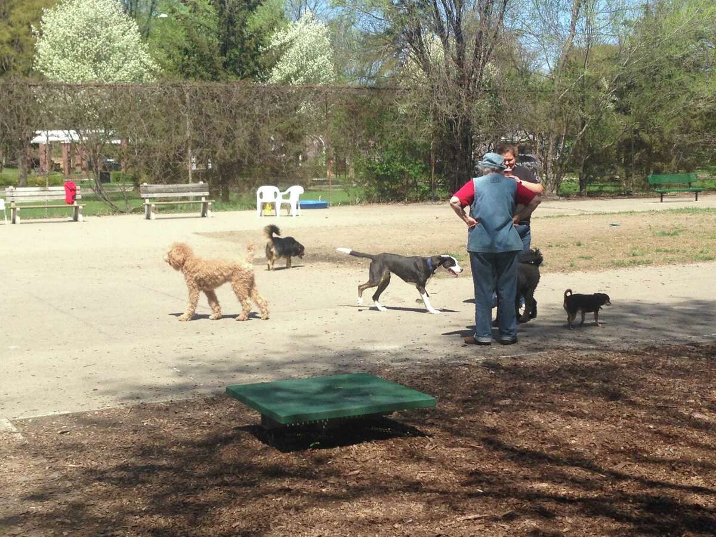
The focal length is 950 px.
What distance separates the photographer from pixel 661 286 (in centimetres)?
1169

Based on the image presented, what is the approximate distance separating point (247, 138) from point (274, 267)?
12.5 meters

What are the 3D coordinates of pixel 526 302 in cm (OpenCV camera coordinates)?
(165, 34, 930)

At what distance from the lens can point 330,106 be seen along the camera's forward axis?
2705 centimetres

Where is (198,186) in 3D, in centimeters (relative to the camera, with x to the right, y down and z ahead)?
(-400, -205, 2372)

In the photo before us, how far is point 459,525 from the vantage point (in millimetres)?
4195

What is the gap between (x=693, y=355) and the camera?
301 inches

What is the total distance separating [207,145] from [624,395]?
2044cm

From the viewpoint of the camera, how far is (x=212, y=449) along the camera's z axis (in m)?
5.34

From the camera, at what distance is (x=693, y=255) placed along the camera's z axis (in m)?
14.5

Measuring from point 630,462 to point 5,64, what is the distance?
52.9 metres

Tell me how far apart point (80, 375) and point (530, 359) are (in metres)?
3.55

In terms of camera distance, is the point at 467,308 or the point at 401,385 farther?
the point at 467,308

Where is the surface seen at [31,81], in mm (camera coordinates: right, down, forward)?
(-8050, -4618, 23391)

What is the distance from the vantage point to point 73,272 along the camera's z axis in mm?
13492

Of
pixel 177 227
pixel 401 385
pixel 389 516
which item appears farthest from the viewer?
pixel 177 227

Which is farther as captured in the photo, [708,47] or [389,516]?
[708,47]

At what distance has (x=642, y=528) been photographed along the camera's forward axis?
13.6 ft

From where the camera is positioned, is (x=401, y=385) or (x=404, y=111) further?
(x=404, y=111)

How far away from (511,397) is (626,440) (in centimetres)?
106

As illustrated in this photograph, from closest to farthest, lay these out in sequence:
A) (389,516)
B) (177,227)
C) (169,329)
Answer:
(389,516) < (169,329) < (177,227)

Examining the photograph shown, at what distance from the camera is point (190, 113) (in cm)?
2514

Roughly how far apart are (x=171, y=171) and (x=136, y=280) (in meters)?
12.8
